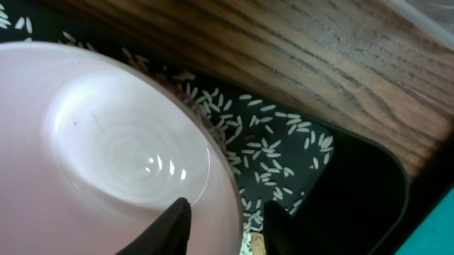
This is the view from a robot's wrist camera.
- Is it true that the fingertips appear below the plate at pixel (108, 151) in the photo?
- Yes.
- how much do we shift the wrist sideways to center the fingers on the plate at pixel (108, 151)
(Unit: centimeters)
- 6.5 centimeters to the left.
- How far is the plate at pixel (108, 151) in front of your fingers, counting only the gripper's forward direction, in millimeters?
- 37 millimeters.
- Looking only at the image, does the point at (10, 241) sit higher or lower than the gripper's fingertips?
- Lower.
